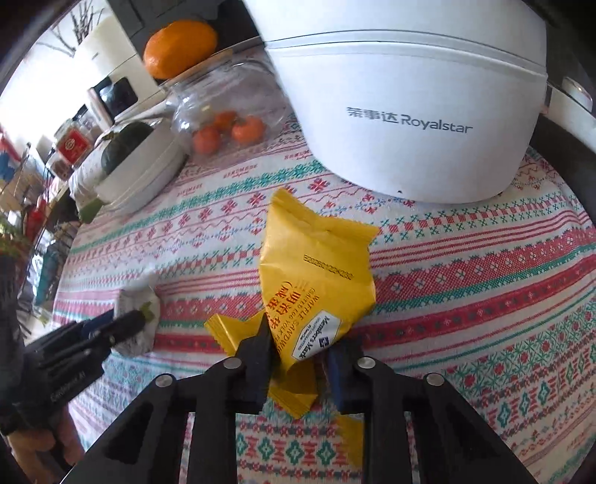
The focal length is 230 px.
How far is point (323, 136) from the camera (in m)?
0.136
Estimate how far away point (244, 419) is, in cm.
11.3
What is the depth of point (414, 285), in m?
0.124
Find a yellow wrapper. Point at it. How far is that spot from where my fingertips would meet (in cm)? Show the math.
Where the fingertips would meet: at (301, 325), depth ≈ 12.9 cm
Yellow wrapper: at (317, 286), depth ≈ 9.0 cm
Ahead = object depth − fingertip depth = 9.0 − 12.9 = -3.9 cm
Right of the fingertips ≈ 0.6 cm
Down from the fingertips ≈ -2.7 cm
Straight-line distance = √(ahead² + right² + down²) = √((-3.9)² + 0.6² + (-2.7)²) = 4.8 cm
